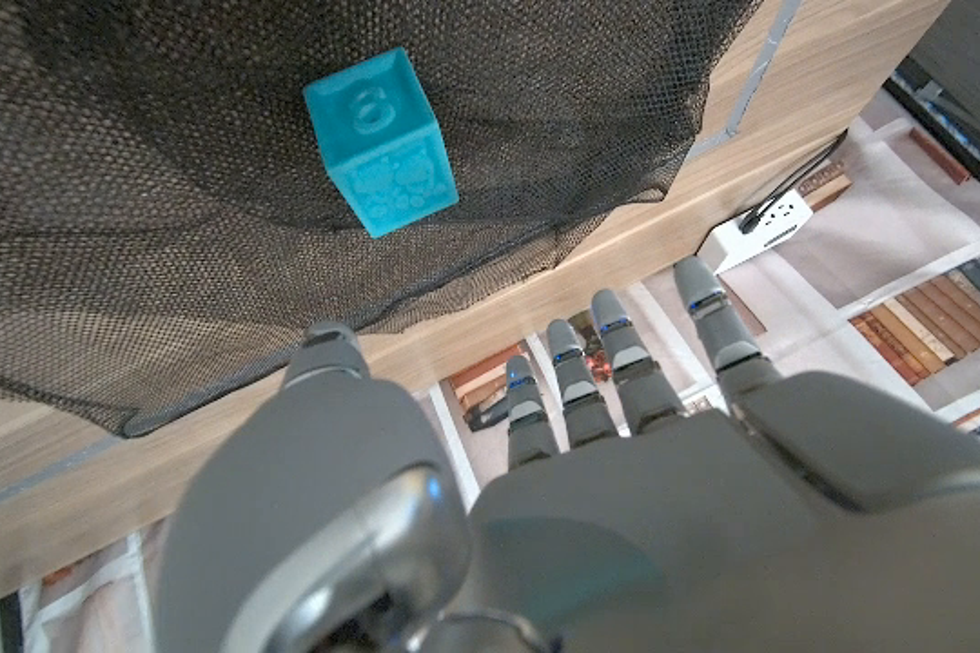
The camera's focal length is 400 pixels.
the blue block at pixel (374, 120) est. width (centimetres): 5.5
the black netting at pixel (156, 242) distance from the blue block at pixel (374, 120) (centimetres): 15.4
